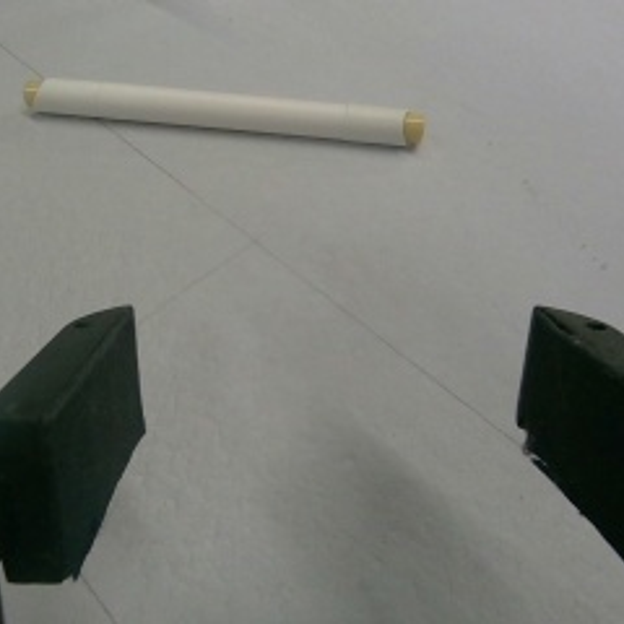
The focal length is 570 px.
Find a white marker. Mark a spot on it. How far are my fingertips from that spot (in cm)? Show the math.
Where the fingertips would meet: at (324, 344), depth ≈ 11.2 cm
White marker: at (224, 110), depth ≈ 20.3 cm
Forward = object depth − fingertip depth = 20.3 − 11.2 = 9.1 cm
Right of the fingertips ≈ -2.9 cm
Down from the fingertips ≈ -7.9 cm
Distance = √(forward² + right² + down²) = √(9.1² + (-2.9)² + (-7.9)²) = 12.4 cm
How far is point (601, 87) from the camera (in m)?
0.23
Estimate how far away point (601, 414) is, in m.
0.08
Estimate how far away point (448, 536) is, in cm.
12.6
